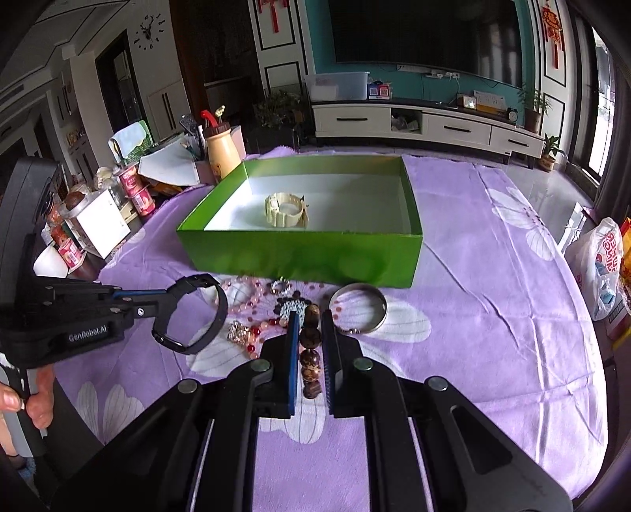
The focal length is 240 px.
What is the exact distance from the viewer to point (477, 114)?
130.0 centimetres

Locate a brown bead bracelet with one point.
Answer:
(309,360)

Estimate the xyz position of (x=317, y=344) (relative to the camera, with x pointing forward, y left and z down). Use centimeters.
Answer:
(12.1, -0.3, 4.6)

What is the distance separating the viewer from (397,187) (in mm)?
372

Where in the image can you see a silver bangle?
[359,307]

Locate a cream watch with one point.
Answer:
[286,211]

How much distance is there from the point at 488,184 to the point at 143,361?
2.172ft

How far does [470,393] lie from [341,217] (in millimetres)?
285

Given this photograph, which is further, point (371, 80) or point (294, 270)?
point (371, 80)

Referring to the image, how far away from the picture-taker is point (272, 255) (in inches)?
10.02

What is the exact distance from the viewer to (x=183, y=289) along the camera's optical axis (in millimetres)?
181

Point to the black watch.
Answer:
[215,315]

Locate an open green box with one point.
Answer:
[299, 256]

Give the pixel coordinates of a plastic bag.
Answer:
[601, 264]

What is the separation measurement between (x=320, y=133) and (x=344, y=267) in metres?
1.81

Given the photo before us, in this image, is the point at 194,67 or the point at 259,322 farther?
the point at 194,67

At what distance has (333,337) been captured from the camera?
9.6 cm

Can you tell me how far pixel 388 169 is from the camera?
14.00 inches

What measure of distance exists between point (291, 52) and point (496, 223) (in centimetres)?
213.0

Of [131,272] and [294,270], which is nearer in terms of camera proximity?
[294,270]

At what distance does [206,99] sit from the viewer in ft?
7.17

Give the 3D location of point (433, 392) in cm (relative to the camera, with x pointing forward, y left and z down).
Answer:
(6.0, -3.8, 4.3)

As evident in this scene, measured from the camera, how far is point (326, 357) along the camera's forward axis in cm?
8.6
